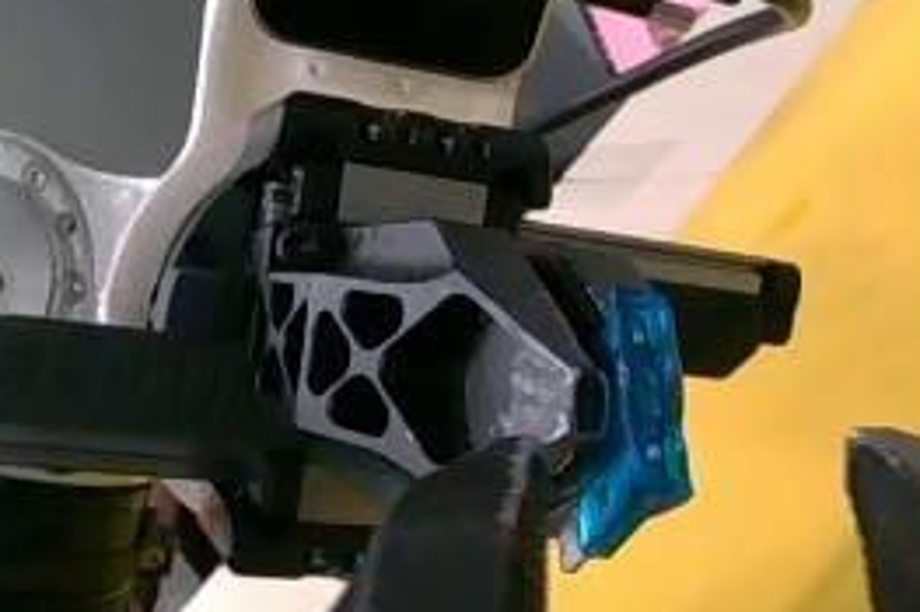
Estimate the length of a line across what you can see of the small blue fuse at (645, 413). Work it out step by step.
Real size ≈ 2.0 cm
Edges: (621, 546), (667, 294)
Apparent size = √((667 − 621)² + (546 − 294)²) = 256 px
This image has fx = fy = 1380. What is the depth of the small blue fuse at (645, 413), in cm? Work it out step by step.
Depth = focal length × real size ÷ apparent size = 1380 × 2.0 ÷ 256 = 10.8 cm
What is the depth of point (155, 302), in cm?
18.6
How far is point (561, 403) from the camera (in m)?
0.109
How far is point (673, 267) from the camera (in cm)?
20.6
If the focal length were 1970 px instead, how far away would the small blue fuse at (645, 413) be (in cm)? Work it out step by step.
Depth = focal length × real size ÷ apparent size = 1970 × 2.0 ÷ 256 = 15.4 cm
